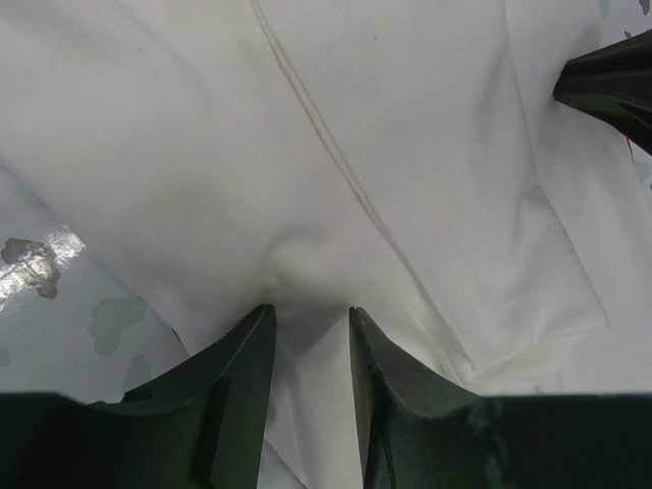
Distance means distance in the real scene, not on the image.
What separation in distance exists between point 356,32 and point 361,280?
98 millimetres

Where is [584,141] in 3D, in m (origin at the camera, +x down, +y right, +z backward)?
(-0.057, 0.133, -0.208)

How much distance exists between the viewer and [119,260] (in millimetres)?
131

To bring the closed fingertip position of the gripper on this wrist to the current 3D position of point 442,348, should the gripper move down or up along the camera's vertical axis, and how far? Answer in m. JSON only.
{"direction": "down", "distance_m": 0.023}

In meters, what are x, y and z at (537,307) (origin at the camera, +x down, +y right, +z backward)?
(0.029, 0.099, -0.191)

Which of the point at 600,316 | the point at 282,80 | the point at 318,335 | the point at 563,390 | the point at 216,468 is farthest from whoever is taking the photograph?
the point at 563,390

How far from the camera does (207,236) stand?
140mm

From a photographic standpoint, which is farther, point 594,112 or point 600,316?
point 600,316

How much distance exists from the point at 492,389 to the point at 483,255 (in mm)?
68

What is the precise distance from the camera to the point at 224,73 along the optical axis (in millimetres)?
137

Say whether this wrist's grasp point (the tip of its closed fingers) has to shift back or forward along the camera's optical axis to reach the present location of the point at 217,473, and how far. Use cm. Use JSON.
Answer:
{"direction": "back", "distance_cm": 7.6}

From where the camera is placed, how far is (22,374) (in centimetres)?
12.5

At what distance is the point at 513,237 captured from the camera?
18.7 cm

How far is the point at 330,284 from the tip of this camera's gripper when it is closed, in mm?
17

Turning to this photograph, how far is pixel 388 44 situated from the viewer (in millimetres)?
157

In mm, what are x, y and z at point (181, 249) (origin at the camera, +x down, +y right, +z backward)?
(0, -52, -138)

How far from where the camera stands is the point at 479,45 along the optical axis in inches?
6.68

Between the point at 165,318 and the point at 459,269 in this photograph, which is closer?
the point at 165,318

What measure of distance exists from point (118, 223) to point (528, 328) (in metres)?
0.18

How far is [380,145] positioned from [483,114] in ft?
0.17

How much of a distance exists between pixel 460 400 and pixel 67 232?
124mm

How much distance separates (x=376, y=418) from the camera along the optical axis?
0.07 metres

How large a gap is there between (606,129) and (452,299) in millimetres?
133

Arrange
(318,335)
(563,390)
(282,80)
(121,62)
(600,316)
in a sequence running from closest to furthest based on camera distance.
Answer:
(121,62), (282,80), (318,335), (600,316), (563,390)

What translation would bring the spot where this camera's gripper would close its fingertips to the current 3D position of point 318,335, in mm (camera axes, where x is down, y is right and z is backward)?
(12, 2, -18)

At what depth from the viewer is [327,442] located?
6.86 inches

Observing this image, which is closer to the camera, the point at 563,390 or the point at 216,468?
the point at 216,468
